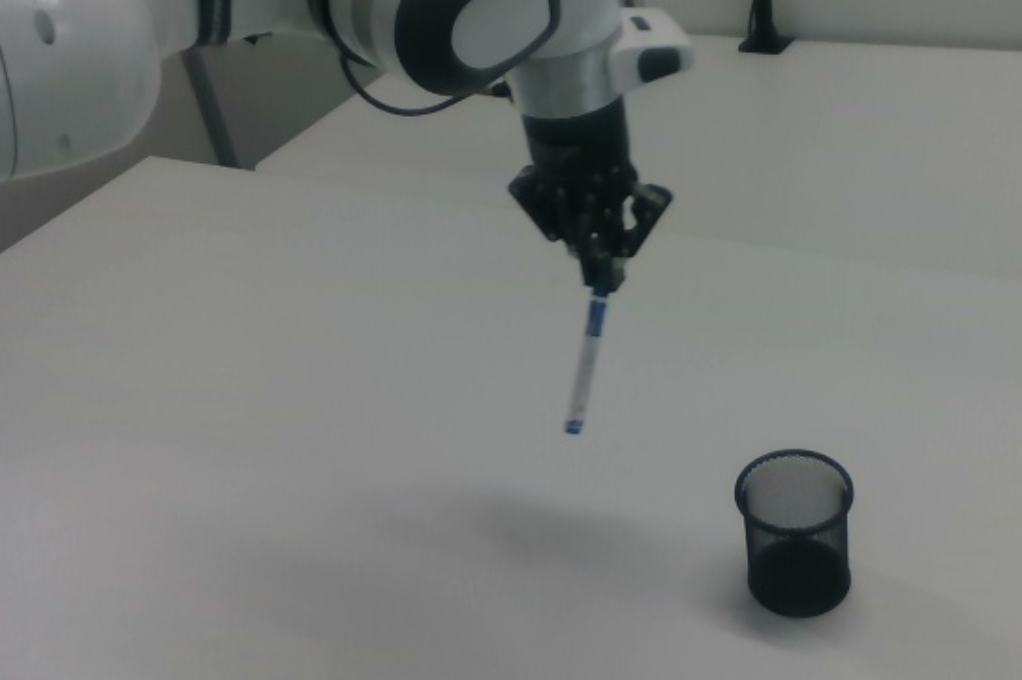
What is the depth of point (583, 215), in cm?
86.9
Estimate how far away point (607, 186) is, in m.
0.834
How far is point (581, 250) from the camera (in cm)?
89.7
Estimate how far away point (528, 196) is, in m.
0.879
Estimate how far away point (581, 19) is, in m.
0.733
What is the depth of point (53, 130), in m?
0.522
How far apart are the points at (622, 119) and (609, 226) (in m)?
0.090
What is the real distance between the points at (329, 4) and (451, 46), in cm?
9.6
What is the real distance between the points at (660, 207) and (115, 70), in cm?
40.7
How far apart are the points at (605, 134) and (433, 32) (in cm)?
17.9
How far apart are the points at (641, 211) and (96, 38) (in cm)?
41.6
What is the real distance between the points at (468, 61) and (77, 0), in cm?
22.0
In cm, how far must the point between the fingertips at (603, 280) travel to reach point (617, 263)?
3.5
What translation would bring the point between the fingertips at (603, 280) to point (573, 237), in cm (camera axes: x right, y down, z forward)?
-2.3, -3.4, -3.5
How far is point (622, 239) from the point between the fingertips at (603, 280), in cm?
5.9
